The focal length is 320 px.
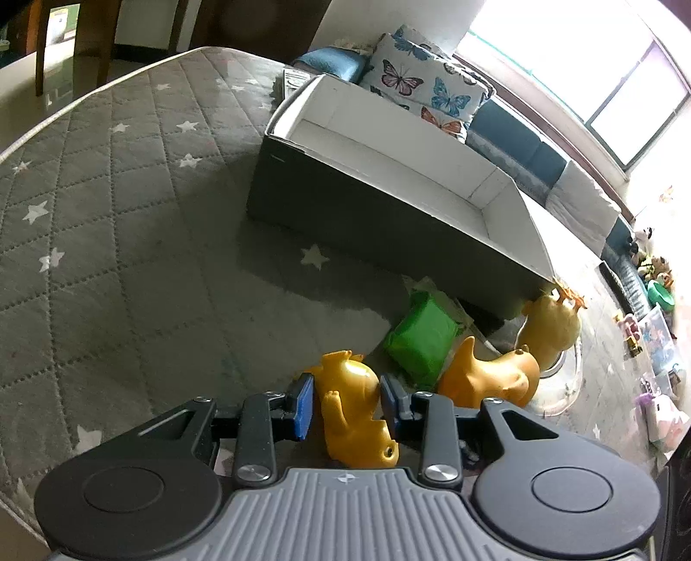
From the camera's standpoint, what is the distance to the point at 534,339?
0.257 metres

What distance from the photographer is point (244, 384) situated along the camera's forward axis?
0.170m

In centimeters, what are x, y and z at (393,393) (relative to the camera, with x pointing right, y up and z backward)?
(1.7, -3.4, -11.7)

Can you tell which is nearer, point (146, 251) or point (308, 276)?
point (146, 251)

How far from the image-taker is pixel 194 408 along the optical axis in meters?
0.084

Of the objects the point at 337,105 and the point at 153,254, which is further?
the point at 337,105

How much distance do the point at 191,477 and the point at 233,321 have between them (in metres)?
0.139

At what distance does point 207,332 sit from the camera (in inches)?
6.93

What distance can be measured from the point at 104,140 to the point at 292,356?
28.3cm

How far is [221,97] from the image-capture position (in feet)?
1.076

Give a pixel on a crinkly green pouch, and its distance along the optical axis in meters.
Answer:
(421, 342), 0.202 meters

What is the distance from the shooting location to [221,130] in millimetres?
287

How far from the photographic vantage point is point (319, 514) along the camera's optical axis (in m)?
0.050

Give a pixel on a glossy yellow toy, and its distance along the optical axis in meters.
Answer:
(352, 414), 0.138 meters

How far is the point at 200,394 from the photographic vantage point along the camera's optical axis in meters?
0.156

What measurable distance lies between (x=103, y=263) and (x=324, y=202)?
6.31 inches

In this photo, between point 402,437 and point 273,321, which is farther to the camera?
point 273,321

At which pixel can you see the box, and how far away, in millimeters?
[367,207], 214 millimeters

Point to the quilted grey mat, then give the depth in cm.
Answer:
(129, 241), 18.2 cm

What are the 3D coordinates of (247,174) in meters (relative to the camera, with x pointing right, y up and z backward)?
(-0.091, 0.116, -0.263)

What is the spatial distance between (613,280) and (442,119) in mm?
1168
